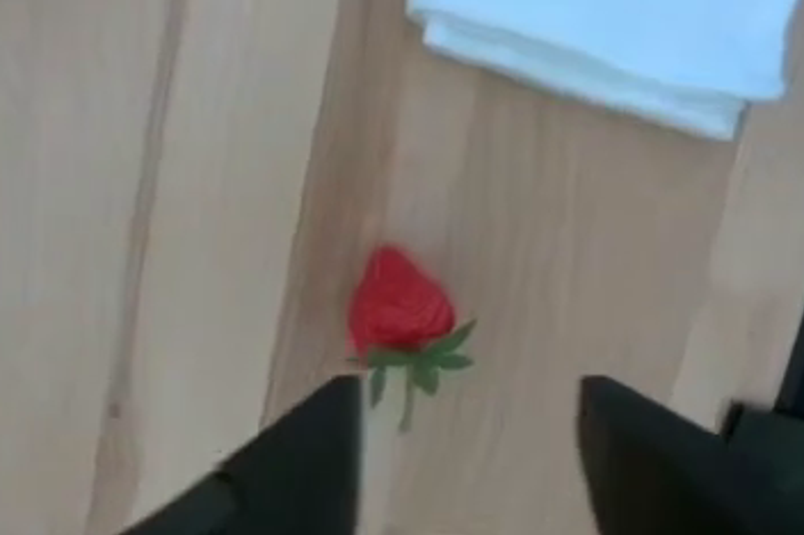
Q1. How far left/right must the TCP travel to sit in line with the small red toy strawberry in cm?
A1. 1.1 cm to the left.

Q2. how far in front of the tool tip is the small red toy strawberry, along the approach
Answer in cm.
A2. Around 9.6 cm.

